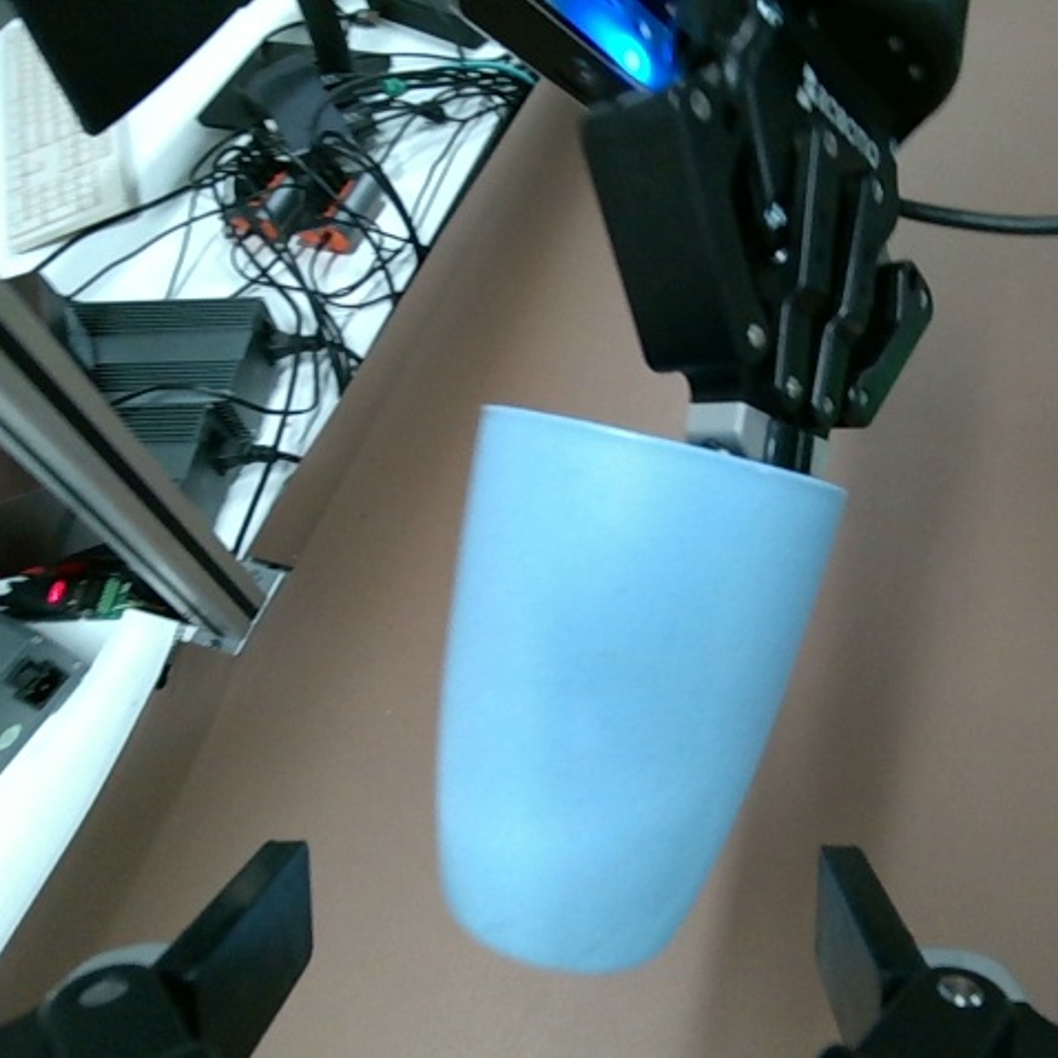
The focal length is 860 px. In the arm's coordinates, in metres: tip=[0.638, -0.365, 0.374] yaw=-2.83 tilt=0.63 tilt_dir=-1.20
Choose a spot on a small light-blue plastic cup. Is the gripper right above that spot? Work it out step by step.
Small light-blue plastic cup: at (642, 572)
Where the gripper would land: (594, 903)
Gap right in the picture: about 0.016 m
Gap up in the picture: about 0.061 m
Picture right, in the arm's axes = (cos(yaw), sin(yaw)) = (cos(-2.83), sin(-2.83)) = (-0.952, -0.307)
Picture up, in the arm's axes = (-sin(yaw), cos(yaw)) = (0.307, -0.952)
Move = gap right * picture right + gap up * picture up = 0.016 * (-0.952, -0.307) + 0.061 * (0.307, -0.952) = (0.003, -0.063) m
Goal = tip + move = (0.638, -0.365) + (0.003, -0.063) = (0.641, -0.428) m
Length of the move = sqrt(0.003^2 + (-0.063)^2) = 0.063 m
Lined up (within 0.02 m)? 0.063 >= 0.02, so no
